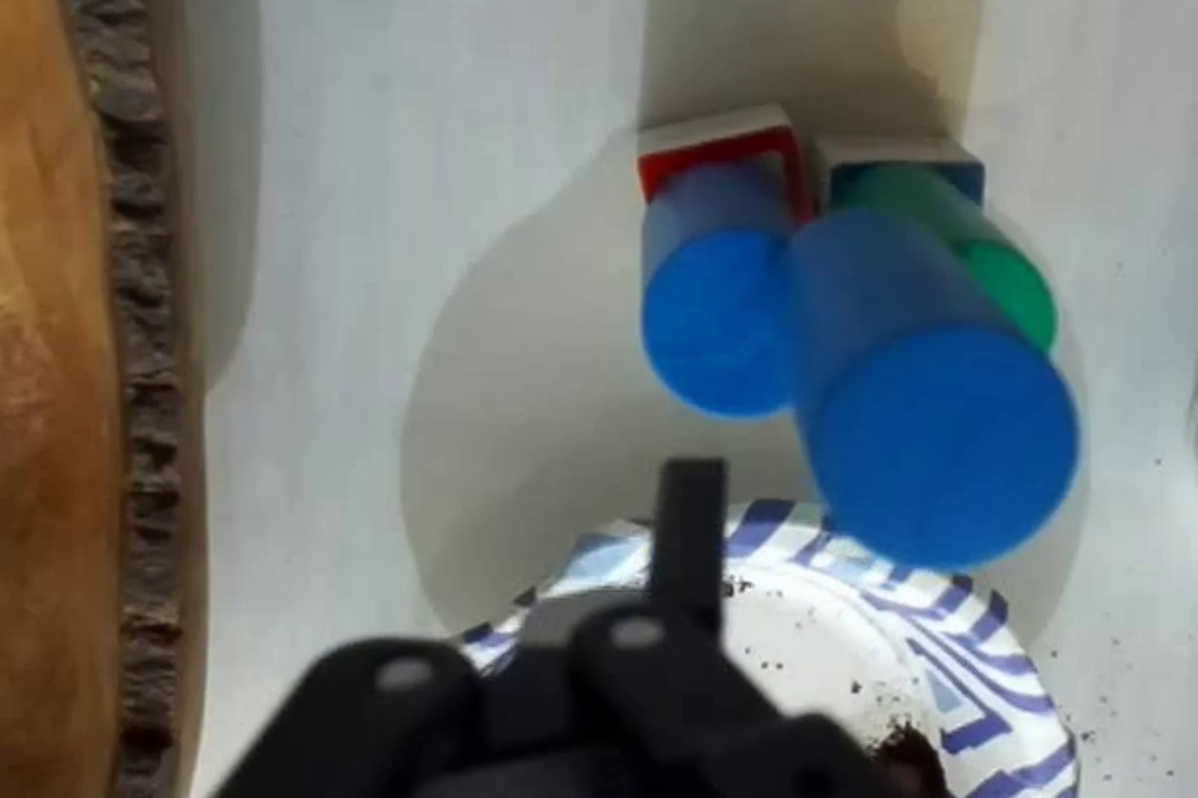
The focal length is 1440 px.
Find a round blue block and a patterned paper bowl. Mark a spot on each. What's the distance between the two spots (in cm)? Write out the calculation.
Round blue block: at (936, 412), depth ≈ 15.2 cm
Patterned paper bowl: at (865, 638), depth ≈ 32.7 cm
Gap in the image plane ≈ 5.4 cm
Depth gap = 32.7 − 15.2 = 17.5 cm
Total distance = √(gap in the image plane² + depth gap²) = √(5.4² + 17.5²) = 18.3 cm
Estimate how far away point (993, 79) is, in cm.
29.0
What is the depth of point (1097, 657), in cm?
33.9
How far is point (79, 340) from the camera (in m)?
0.264
